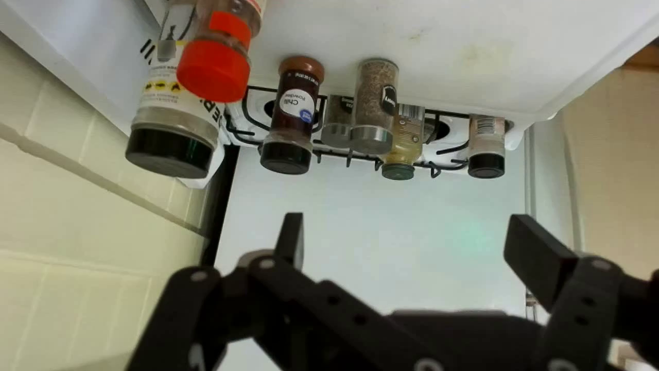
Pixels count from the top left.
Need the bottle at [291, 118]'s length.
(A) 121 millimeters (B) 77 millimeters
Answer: A
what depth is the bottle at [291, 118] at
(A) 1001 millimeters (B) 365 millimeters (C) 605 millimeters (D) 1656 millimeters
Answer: B
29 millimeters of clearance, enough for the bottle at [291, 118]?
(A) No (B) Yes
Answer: A
